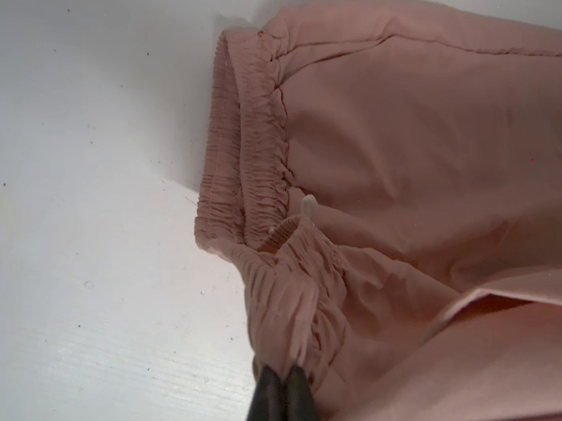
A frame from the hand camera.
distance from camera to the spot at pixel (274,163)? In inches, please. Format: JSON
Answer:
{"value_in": 9.9}
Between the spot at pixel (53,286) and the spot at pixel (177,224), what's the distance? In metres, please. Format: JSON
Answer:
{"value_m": 0.092}
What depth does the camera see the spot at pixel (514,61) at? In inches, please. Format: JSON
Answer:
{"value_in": 14.2}
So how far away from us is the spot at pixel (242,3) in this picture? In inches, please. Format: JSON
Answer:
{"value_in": 10.5}
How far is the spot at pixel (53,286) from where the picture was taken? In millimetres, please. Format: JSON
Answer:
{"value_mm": 229}
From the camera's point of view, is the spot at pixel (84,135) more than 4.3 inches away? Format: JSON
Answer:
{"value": true}
